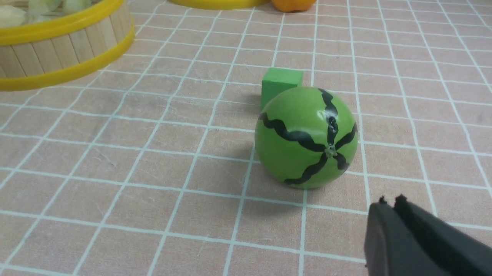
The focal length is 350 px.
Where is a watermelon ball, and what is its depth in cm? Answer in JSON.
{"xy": [306, 137], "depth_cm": 23.4}
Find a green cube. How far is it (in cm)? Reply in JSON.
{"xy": [281, 79], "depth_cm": 32.9}
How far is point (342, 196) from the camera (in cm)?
27.7
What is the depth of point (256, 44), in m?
0.459
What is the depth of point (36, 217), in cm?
27.1
